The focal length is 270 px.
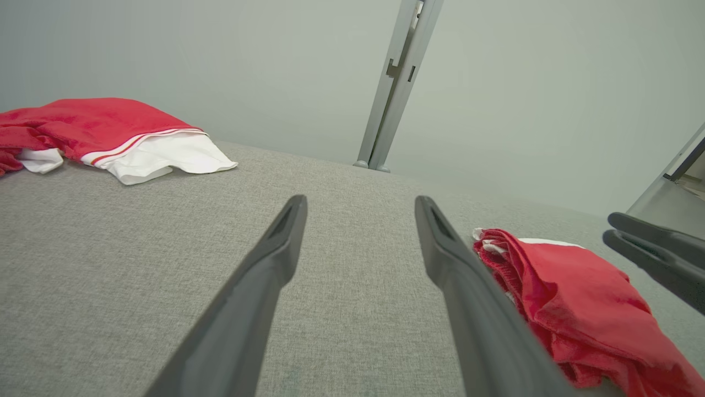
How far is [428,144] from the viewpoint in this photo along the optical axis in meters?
0.721

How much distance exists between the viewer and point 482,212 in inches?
15.02

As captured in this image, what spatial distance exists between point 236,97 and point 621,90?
3.238 feet

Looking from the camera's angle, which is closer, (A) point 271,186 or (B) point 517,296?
(B) point 517,296

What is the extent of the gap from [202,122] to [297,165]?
0.402 meters

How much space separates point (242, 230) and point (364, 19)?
511 mm

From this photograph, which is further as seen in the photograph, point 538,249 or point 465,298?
point 538,249

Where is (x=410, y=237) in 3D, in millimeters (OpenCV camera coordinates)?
(62, 51, 285)

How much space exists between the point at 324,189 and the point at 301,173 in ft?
0.153

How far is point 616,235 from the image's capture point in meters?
0.180

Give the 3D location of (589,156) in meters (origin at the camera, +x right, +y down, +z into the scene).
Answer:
(0.717, -0.101, 0.787)

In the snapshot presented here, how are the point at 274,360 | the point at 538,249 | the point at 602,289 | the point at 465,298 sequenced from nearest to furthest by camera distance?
the point at 465,298 < the point at 274,360 < the point at 602,289 < the point at 538,249

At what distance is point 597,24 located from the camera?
58.5 cm

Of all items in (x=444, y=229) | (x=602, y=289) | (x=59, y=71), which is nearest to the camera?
(x=444, y=229)

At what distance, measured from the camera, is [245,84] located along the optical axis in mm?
596

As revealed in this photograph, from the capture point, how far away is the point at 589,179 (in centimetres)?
83.7

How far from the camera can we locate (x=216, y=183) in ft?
0.944

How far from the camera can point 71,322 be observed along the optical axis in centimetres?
15.0

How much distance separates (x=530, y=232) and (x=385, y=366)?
0.299 metres

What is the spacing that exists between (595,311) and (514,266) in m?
0.061

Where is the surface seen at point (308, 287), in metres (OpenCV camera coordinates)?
(-0.034, 0.076, 0.208)

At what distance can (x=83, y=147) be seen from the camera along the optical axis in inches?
10.16

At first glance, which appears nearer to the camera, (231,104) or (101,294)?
(101,294)
